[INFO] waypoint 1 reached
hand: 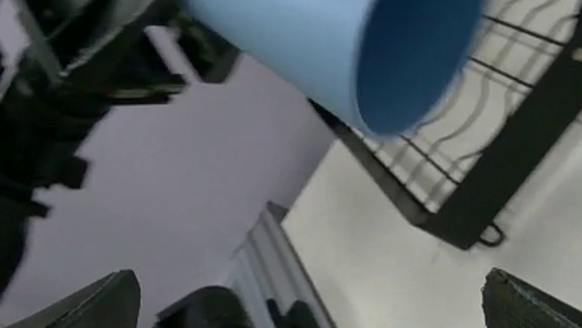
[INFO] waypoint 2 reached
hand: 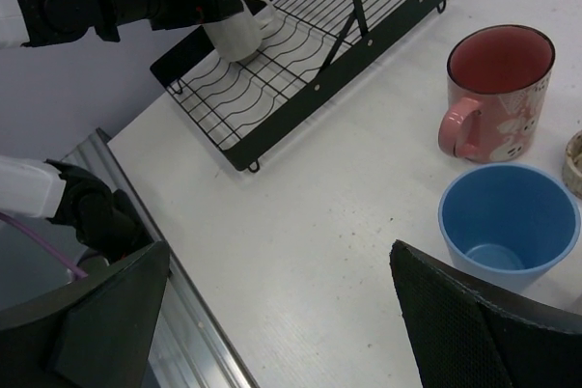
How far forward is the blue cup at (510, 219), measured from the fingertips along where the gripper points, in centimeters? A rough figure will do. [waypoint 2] 11 cm
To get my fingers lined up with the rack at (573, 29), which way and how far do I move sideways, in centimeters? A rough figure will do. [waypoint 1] Right: 16 cm
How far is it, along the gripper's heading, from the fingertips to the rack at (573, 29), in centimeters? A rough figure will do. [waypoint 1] 23 cm
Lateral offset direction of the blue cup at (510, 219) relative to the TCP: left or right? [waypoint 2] Right
